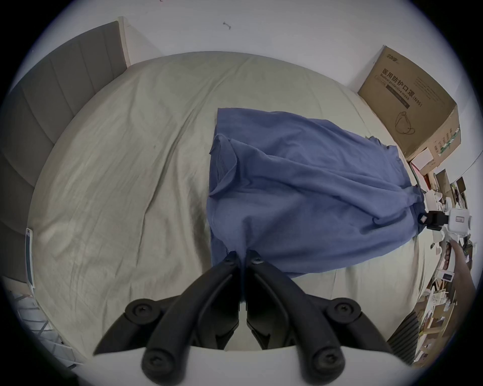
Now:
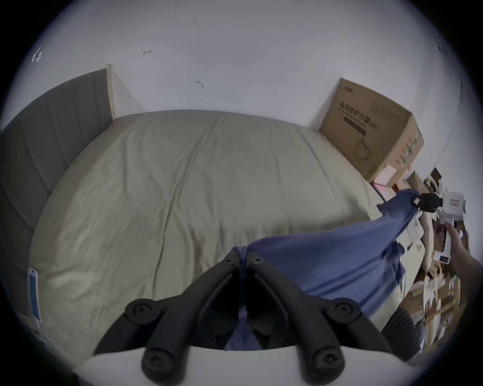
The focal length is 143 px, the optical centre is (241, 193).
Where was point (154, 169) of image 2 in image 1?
[167, 95]
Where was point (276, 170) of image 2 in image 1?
[318, 111]
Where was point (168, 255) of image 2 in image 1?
[166, 191]
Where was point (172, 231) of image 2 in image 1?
[178, 159]
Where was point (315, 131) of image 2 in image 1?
[354, 92]
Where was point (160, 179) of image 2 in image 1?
[172, 104]
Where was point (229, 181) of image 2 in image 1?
[261, 109]
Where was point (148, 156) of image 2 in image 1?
[161, 86]
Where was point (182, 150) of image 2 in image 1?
[204, 79]
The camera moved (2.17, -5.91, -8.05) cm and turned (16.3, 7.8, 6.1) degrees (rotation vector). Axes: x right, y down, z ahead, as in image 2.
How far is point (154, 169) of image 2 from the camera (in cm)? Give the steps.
Same point in image 1: (167, 95)
Lens distortion: too large to triangulate
Depth by eye ≈ 35.4 cm
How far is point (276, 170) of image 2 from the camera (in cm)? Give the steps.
Same point in image 1: (318, 111)
Lens distortion: too large to triangulate
Depth by eye ≈ 45.4 cm
